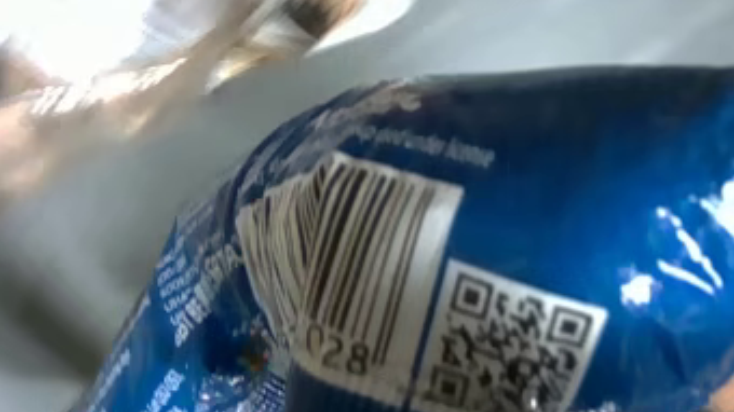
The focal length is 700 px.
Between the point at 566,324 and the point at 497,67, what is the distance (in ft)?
0.451

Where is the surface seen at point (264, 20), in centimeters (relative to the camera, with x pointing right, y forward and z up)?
(-2.5, 17.5, 4.6)

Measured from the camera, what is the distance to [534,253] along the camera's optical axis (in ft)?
0.204

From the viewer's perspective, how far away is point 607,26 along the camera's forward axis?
18.7 cm

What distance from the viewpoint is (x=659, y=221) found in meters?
0.060

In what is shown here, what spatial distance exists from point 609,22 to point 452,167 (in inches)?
5.52

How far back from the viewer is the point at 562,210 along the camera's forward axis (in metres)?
0.063

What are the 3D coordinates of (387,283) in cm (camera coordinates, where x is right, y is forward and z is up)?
(0.2, 6.8, -0.7)

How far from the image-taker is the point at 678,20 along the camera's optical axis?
0.189 metres

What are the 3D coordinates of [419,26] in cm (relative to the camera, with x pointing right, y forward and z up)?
(1.4, 18.2, 4.7)

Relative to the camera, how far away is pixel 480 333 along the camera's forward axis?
2.53 inches

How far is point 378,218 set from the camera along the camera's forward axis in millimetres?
70

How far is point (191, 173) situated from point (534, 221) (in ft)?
0.463

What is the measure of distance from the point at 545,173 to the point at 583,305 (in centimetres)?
1.3

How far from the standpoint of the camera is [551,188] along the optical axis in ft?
0.210

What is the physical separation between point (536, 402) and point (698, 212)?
23 mm

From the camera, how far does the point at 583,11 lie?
18.5 cm
